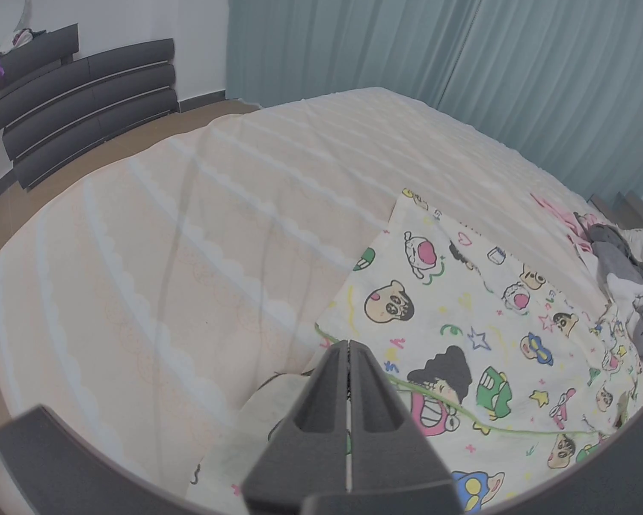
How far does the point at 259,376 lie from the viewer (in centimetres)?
13.9

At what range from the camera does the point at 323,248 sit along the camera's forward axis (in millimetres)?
217

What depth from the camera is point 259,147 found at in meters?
0.323

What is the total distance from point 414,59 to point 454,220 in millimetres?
1243

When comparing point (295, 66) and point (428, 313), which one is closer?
point (428, 313)

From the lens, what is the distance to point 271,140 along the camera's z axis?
34.3 cm

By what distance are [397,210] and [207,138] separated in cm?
32.0

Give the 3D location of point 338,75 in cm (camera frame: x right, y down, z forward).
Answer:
(8.0, -115.6, 113.4)

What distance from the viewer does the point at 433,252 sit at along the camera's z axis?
0.718ft

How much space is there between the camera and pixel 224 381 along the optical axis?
133mm

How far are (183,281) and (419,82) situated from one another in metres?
1.433

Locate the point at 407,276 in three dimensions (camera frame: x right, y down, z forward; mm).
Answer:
(81, 20, 203)

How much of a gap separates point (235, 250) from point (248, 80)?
1896 millimetres

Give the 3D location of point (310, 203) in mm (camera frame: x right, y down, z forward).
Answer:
(-13, -63, 256)

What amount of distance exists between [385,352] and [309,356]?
5.4 centimetres

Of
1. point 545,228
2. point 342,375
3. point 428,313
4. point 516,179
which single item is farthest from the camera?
point 516,179

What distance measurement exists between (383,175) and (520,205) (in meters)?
0.341

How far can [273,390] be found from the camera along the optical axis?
0.367 feet

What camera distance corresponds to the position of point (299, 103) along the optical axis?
51.4cm

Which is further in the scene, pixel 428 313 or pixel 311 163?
pixel 311 163

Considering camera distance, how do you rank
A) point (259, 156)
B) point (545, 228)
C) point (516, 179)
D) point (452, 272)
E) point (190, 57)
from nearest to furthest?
point (452, 272) → point (259, 156) → point (545, 228) → point (516, 179) → point (190, 57)

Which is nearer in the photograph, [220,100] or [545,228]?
[545,228]

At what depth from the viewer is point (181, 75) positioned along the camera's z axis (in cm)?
113.3
